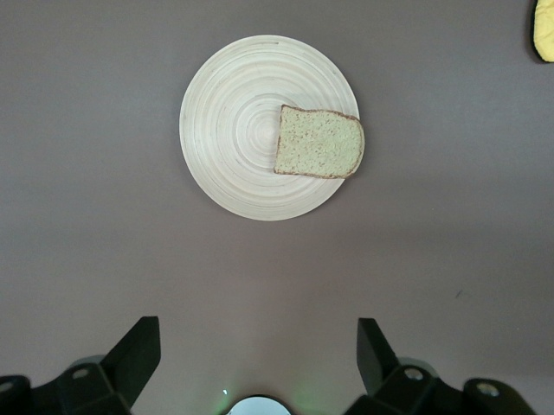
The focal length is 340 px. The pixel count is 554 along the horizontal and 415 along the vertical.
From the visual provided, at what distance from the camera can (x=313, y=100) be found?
563 millimetres

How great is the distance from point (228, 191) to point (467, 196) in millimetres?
429

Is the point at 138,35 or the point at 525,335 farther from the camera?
the point at 525,335

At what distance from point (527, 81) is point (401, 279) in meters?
0.403

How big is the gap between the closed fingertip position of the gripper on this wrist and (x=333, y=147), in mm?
433

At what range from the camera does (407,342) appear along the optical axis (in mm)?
674

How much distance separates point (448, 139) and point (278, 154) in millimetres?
300

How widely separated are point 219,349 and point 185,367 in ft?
0.294

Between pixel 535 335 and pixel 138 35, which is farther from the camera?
pixel 535 335

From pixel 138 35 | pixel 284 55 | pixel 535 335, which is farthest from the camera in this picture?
pixel 535 335

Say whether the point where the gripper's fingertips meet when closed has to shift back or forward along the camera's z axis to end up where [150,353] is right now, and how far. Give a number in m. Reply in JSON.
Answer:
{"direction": "back", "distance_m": 0.022}

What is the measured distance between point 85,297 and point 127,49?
497 mm

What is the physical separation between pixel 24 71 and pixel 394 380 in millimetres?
764

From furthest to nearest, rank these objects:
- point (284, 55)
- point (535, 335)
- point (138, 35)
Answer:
point (535, 335) > point (138, 35) > point (284, 55)

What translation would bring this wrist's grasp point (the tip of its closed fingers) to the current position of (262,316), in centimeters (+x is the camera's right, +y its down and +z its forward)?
(-2.4, 15.0, 51.6)

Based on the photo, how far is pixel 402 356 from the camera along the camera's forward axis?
681 millimetres

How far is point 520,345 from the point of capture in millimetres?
661

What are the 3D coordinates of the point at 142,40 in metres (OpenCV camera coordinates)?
(-0.239, -0.298, 0.578)

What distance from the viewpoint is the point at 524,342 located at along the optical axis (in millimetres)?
660

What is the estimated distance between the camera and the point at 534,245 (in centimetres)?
61.6

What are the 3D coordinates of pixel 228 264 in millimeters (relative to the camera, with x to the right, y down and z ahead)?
(-102, 104, 661)

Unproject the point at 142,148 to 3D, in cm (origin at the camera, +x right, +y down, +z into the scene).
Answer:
(-25.5, -11.7, 62.1)

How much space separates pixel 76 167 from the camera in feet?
2.077

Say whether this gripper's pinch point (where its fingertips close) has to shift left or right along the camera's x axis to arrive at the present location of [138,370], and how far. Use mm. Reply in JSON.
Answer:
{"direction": "left", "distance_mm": 45}

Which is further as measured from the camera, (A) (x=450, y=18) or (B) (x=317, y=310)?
(B) (x=317, y=310)

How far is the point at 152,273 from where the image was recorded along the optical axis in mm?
673

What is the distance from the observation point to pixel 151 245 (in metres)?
0.661
